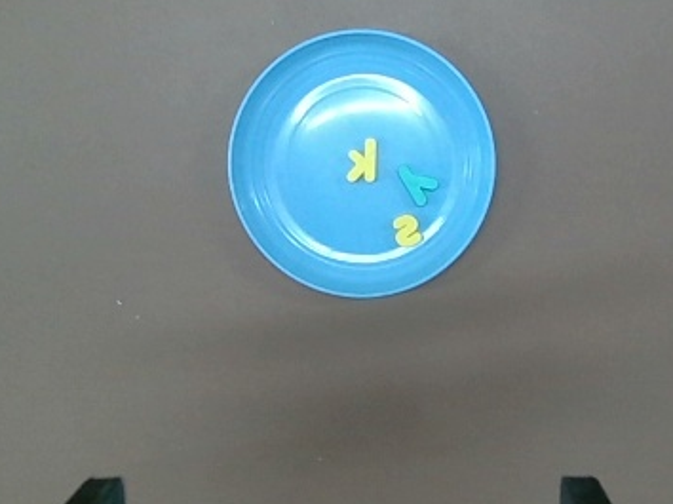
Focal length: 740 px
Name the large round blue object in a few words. A plastic plate
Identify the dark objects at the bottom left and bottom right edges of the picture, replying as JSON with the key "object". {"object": "gripper fingertips"}
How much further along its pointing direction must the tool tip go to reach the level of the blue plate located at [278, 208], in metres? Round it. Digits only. 0.40
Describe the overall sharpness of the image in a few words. Slightly soft and grainy
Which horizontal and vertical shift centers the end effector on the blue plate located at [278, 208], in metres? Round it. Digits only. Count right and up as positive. -0.08, 0.03
